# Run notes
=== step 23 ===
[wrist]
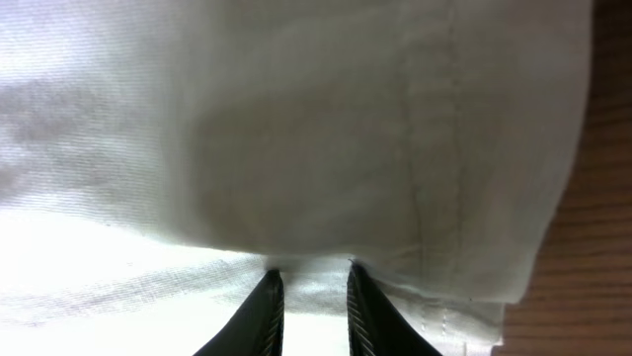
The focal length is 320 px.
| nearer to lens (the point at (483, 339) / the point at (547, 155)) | The point at (547, 155). |
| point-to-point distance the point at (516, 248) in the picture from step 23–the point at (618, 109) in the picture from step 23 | 3.7 centimetres. |
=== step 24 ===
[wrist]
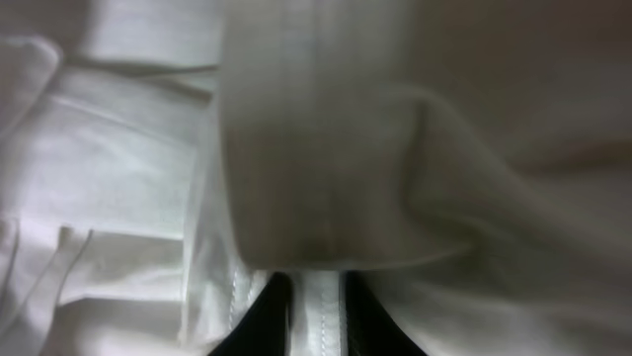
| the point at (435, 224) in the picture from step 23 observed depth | 7.7 centimetres. |
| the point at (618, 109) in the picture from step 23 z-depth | 6.2 centimetres. |
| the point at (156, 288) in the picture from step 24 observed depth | 9.3 centimetres. |
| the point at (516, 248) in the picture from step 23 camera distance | 8.1 centimetres. |
